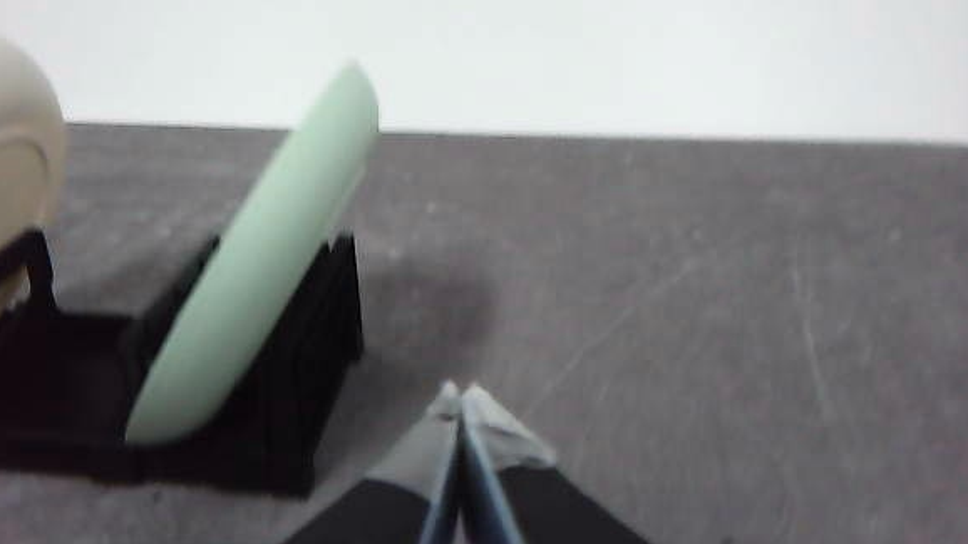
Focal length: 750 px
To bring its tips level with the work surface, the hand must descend 6.7 inches.
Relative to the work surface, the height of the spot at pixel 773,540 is 0.0 inches.
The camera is 10.1 inches above the work surface.
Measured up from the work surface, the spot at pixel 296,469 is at 0.6 inches.
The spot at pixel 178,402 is 3.0 inches above the work surface.
